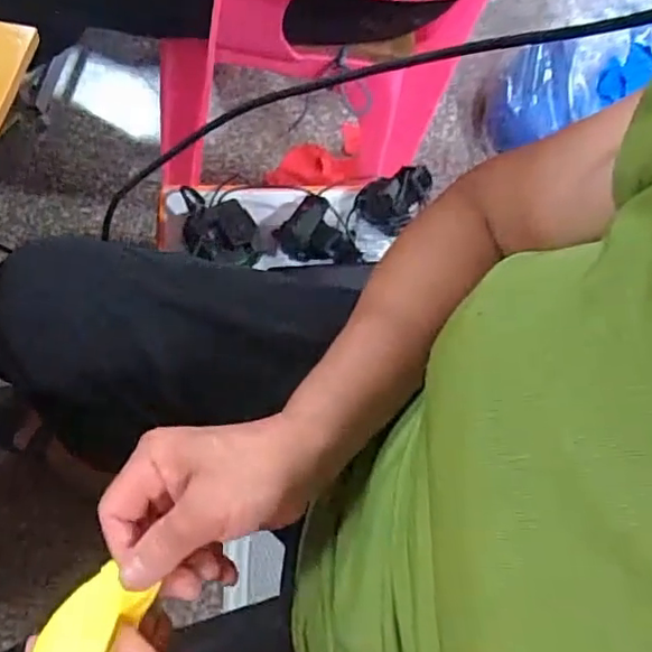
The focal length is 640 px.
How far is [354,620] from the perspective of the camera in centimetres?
34.9

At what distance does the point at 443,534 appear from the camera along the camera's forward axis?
0.277m

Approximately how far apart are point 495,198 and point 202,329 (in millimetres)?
495

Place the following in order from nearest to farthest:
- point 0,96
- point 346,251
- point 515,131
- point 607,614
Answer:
point 607,614 < point 0,96 < point 346,251 < point 515,131

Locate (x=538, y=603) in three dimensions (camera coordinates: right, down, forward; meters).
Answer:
(0.061, 0.083, 0.236)

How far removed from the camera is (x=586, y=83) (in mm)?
1141

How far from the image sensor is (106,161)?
99.9 cm

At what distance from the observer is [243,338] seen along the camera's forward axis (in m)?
0.831

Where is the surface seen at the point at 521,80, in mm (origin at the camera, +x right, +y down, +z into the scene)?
(321, -435, 1157)

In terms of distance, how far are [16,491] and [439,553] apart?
71.2cm

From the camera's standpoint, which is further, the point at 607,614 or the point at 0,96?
the point at 0,96

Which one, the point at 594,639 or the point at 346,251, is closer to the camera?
the point at 594,639

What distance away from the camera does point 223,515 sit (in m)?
0.318

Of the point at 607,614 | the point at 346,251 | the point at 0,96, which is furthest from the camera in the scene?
the point at 346,251

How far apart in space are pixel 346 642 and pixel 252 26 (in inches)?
24.12

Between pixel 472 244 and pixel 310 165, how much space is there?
704mm

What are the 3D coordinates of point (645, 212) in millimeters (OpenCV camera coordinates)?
(112, -45, 263)

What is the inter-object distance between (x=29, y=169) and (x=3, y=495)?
0.505 meters

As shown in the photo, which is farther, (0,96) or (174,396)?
(174,396)

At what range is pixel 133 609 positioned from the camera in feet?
1.065

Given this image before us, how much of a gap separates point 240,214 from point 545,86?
26.39 inches

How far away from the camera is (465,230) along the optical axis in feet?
1.327

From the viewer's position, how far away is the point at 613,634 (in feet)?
0.706
